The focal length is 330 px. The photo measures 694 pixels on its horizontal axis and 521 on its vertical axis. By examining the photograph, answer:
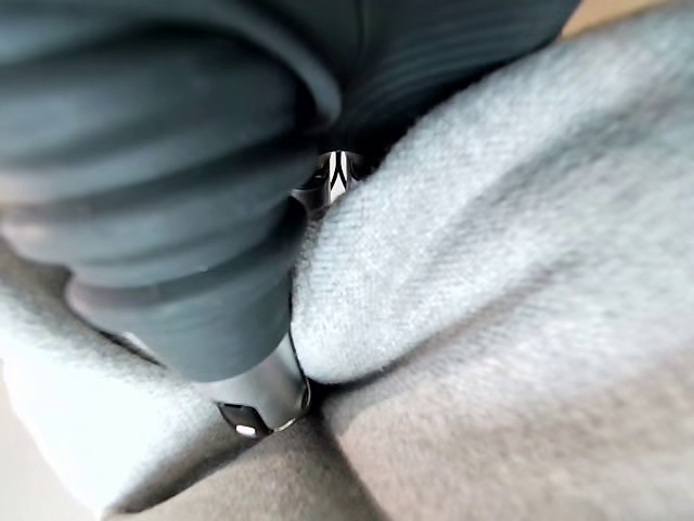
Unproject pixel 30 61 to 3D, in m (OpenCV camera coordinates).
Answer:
(-0.030, -0.021, 0.031)

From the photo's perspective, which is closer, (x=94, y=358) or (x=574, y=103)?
(x=574, y=103)

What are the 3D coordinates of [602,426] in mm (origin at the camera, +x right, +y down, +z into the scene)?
(33, 19, 40)

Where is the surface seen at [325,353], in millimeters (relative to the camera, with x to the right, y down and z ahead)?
(-3, 17, 68)

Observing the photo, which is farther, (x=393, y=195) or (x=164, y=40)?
(x=393, y=195)

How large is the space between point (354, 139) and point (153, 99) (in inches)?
1.44

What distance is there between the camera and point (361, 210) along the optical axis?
6.2 centimetres

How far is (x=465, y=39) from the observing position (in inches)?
1.85

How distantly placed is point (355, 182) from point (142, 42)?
4.1cm

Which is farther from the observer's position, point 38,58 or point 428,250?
point 428,250

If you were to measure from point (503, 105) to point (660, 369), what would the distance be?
0.132ft

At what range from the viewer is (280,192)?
0.047 m

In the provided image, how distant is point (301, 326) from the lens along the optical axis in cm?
6.8

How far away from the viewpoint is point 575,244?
44 mm

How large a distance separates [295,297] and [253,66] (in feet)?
0.133

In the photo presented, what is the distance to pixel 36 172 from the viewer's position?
0.120 ft

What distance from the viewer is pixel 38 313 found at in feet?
0.236

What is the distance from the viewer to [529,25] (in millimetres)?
47

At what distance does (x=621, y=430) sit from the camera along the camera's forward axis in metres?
0.039

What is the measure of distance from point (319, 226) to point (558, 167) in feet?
0.130

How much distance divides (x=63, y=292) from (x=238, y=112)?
0.067 m
